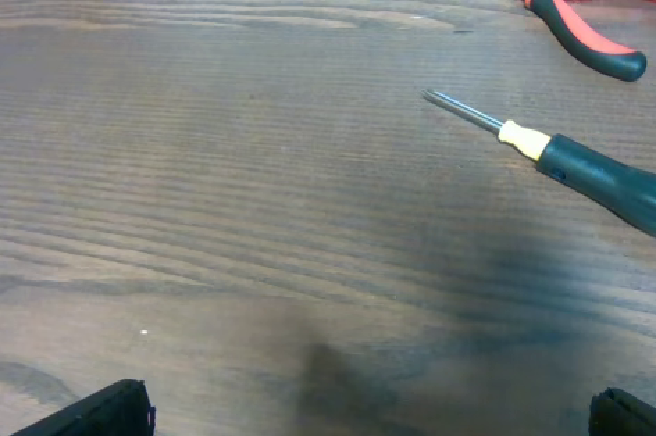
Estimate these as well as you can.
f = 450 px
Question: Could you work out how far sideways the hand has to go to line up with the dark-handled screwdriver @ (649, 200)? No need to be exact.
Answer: Right by 0.11 meters

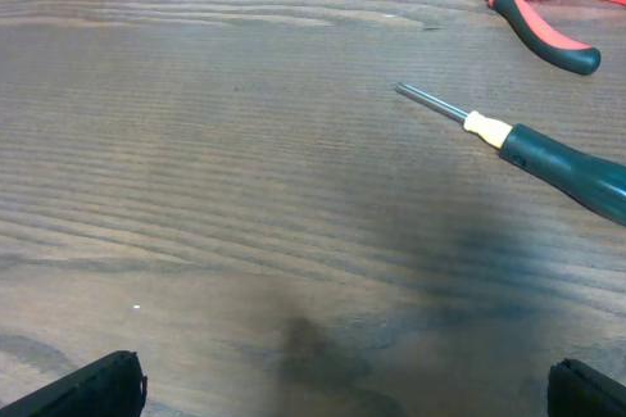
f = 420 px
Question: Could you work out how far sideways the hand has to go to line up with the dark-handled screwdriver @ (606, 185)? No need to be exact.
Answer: Right by 0.11 meters

